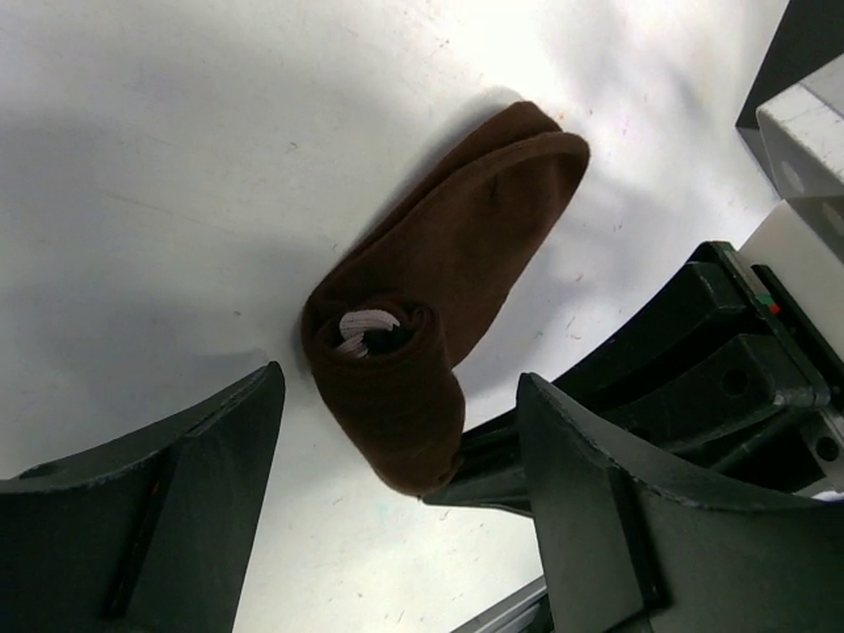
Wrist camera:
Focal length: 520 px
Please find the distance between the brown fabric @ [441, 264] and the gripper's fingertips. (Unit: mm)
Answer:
56 millimetres
